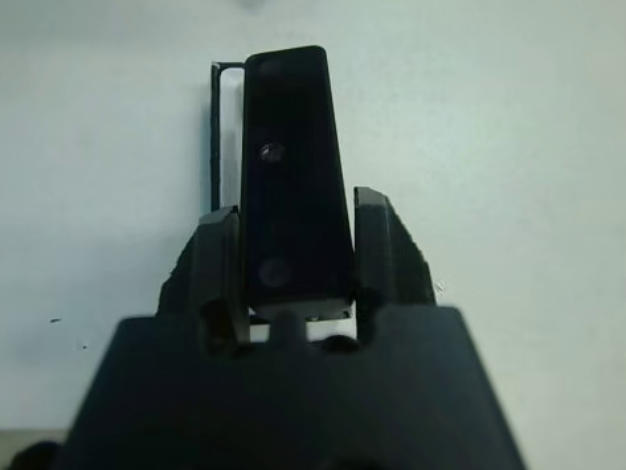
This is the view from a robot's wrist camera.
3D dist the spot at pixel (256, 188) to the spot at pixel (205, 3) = 5.7 inches
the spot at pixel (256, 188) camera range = 4.2 inches
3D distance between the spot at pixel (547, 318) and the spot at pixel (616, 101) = 5.1 inches
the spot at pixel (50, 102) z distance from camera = 6.7 inches
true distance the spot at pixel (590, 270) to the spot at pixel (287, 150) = 6.2 inches
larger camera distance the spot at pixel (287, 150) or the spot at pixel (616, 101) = the spot at pixel (616, 101)
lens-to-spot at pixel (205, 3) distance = 7.7 inches
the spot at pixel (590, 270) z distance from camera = 7.3 inches
